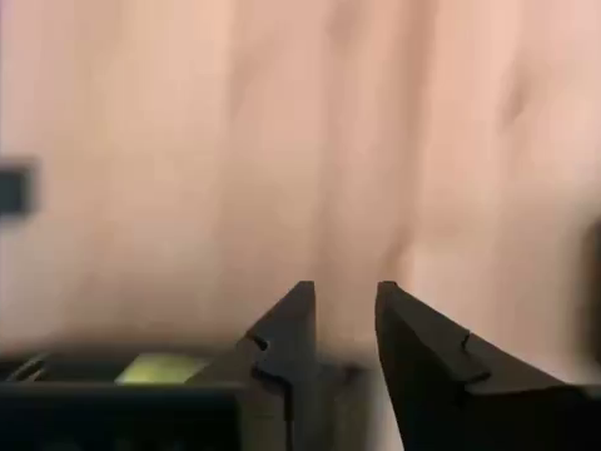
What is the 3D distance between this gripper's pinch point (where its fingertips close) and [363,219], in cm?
8.8

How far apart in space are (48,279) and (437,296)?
182mm

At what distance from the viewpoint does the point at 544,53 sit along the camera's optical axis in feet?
0.631

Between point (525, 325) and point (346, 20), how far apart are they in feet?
0.564

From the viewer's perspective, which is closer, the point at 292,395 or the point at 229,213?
the point at 292,395

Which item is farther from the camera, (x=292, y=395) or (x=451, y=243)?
(x=451, y=243)

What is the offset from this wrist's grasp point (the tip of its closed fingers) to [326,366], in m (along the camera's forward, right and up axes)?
(0.084, -0.001, -0.048)

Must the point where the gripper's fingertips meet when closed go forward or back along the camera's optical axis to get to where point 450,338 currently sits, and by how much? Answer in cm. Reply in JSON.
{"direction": "back", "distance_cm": 3.6}

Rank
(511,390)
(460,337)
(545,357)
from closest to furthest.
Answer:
(511,390), (460,337), (545,357)

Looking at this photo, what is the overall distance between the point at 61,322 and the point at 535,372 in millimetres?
193

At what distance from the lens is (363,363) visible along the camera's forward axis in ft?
0.647

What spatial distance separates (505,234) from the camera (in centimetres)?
19.7

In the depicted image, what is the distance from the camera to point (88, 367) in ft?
0.614

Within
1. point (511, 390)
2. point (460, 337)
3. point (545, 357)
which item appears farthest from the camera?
point (545, 357)

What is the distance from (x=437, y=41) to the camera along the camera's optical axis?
18.9cm

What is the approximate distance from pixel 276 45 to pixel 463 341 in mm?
158

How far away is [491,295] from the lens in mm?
199

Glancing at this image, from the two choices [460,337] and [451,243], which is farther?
[451,243]

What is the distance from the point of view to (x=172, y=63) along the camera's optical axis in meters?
0.182

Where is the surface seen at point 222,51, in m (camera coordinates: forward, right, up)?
(0.183, -0.035, 0.078)

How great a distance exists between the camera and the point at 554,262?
0.655 ft

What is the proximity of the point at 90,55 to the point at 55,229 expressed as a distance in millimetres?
78

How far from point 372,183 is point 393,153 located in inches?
0.69

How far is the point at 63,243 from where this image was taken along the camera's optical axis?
185mm

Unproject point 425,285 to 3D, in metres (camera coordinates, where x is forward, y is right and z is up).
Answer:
(0.196, 0.061, -0.029)

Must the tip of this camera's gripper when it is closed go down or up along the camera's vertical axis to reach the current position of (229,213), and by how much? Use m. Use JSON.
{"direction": "up", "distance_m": 0.025}

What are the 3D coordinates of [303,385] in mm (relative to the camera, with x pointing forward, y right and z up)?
(76, 1, -30)
